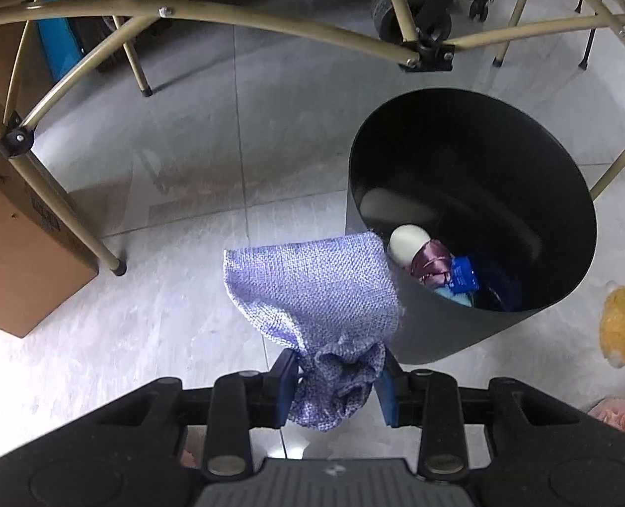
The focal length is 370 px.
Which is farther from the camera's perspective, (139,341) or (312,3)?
(312,3)

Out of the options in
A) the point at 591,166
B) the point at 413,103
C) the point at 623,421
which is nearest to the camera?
the point at 413,103

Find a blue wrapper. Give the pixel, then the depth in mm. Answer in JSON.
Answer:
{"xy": [464, 277], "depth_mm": 487}

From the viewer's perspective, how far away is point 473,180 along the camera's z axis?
1.338 feet

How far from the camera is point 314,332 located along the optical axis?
133 millimetres

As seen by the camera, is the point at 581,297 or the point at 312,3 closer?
the point at 581,297

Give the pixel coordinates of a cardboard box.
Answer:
(6,253)

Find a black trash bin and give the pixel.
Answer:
[438,336]

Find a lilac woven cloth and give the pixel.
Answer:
(312,284)

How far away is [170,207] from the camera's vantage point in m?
0.585

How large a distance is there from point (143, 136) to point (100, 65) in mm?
330

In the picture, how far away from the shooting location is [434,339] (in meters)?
0.314

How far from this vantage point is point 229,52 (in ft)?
2.520

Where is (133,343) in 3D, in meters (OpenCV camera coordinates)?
(-0.264, 0.129, 0.489)

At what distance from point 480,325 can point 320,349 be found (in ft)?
0.541

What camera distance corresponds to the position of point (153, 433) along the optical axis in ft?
0.216

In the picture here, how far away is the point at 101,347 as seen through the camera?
0.485m

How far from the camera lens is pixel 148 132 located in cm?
66.3

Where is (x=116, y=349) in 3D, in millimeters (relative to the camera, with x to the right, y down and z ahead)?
(-295, 140, 484)

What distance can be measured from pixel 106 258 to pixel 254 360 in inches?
10.44

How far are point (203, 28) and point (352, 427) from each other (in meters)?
0.974
